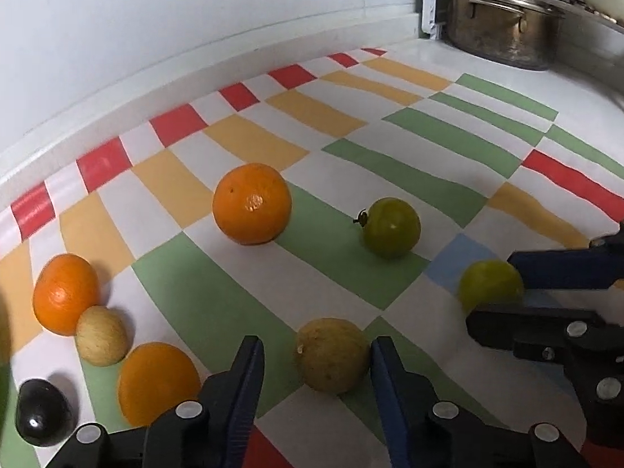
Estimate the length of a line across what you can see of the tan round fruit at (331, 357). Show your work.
Actual size ≈ 2.7 cm
Edges: (329, 394), (334, 317)
Apparent size = √((334 - 329)² + (394 - 317)²) = 77 px
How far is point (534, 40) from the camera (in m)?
0.35
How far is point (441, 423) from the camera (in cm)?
7.1
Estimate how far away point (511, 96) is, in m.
0.29
